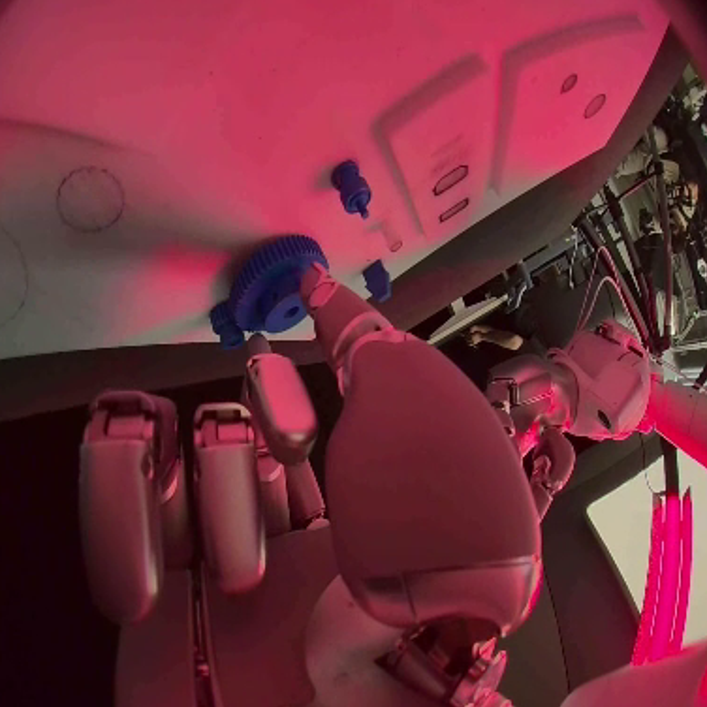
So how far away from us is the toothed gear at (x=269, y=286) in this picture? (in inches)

about 5.0 in

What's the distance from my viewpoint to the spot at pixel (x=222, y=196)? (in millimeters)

about 84 mm

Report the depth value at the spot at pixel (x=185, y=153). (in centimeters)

about 6.1 cm

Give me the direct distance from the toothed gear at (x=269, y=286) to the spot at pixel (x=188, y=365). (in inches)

about 5.4 in

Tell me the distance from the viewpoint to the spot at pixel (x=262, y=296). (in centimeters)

about 12.9 cm

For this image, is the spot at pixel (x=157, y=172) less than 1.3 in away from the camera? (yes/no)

no

